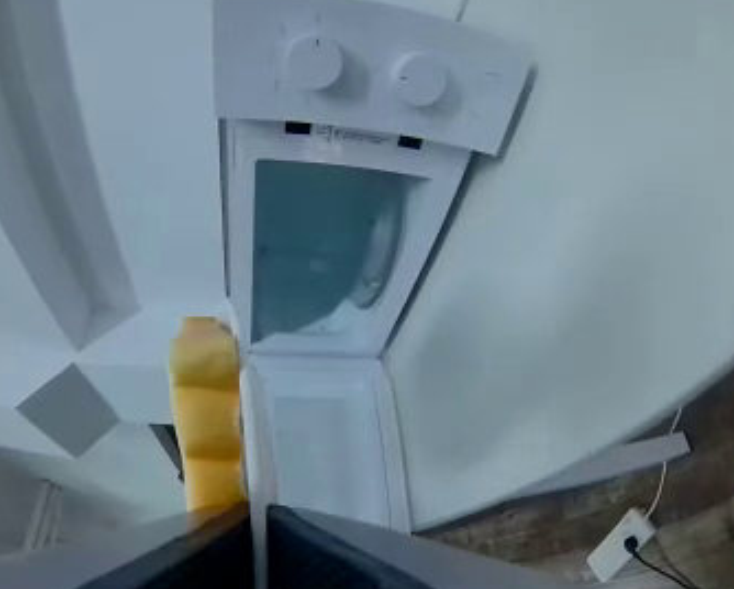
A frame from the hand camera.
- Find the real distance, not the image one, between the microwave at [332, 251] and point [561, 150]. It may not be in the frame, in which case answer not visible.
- 0.47 metres
